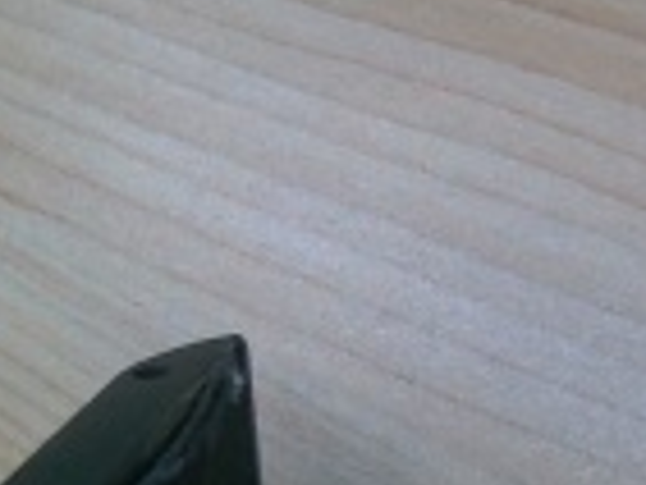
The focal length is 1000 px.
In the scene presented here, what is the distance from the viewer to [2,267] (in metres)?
0.132

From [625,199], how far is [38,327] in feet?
0.237

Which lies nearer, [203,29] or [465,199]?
[465,199]

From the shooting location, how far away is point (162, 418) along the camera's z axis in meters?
0.079

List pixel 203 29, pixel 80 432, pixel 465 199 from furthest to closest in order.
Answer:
pixel 203 29 > pixel 465 199 > pixel 80 432

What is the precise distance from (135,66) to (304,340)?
51mm

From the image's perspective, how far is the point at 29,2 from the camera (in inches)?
6.23

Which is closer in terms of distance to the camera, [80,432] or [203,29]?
[80,432]

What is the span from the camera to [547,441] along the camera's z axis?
106 mm

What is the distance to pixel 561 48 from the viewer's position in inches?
5.40

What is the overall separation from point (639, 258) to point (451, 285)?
0.023 meters

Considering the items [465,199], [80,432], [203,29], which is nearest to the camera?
[80,432]

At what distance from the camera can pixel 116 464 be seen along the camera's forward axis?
0.072 meters

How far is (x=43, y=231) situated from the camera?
5.27 inches

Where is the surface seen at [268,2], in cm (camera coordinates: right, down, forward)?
(-0.7, -3.4, 15.1)

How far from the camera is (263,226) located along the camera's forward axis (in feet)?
0.422

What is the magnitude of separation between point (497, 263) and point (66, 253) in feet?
0.173

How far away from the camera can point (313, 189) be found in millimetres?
131

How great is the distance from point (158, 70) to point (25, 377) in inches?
1.87

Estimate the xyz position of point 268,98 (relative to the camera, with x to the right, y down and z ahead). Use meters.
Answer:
(-0.007, -0.019, 0.140)

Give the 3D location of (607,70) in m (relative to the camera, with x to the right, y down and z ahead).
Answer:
(0.039, -0.024, 0.134)
